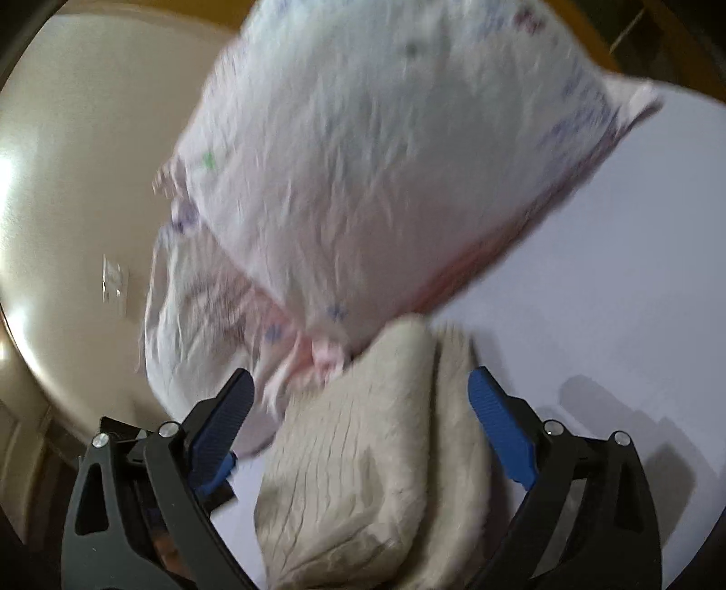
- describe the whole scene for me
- a black gripper with blue pads is reaching over a pale flat surface that looks like a bed, with some crumpled beige fabric in front of it. behind that are white pillow-like things with faint floral prints and some pinkish fabric. a shiny cream wall with a small white fitting is off to the left, and the view is tilted.
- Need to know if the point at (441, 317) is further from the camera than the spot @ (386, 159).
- yes
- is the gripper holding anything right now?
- it doesn't look like it has a firm grip on anything, but there's a bunched-up beige cloth between its open fingers.
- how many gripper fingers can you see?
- there are two gripper fingers in view.
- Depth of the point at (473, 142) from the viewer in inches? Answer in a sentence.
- It's 7.4 inches away.
